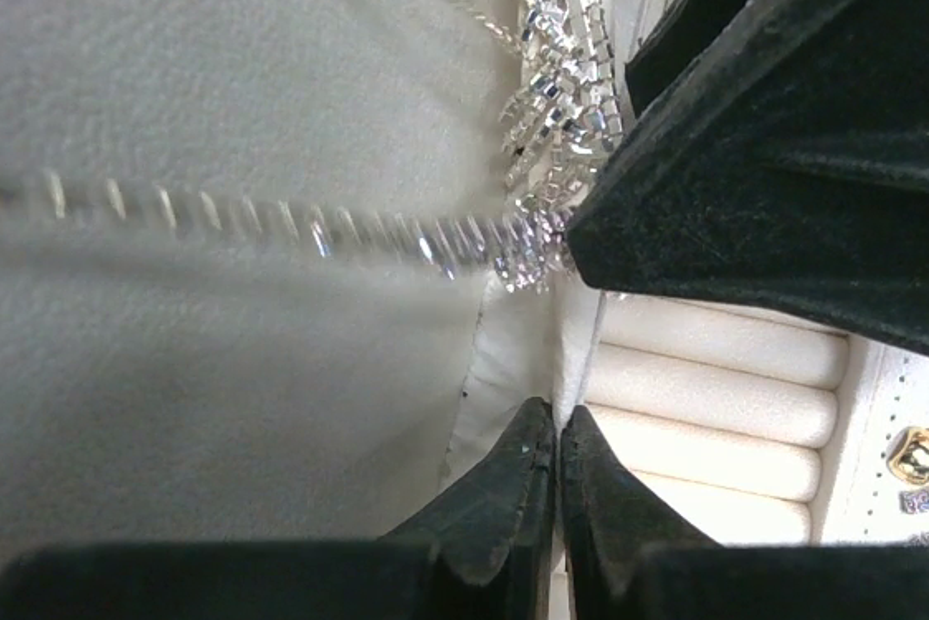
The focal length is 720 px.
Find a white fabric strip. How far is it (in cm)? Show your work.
Location: (706, 336)
Edge pixels: (606, 314), (846, 365)
Span in pixels = sqrt((846 - 606)^2 + (365 - 314)^2) = 245 px
True span: about 5.7 cm
Depth = focal length * true span / span in pixels = 720 * 5.7 / 245 = 16.8 cm
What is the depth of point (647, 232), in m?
0.088
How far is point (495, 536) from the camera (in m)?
0.078
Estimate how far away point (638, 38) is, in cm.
15.6
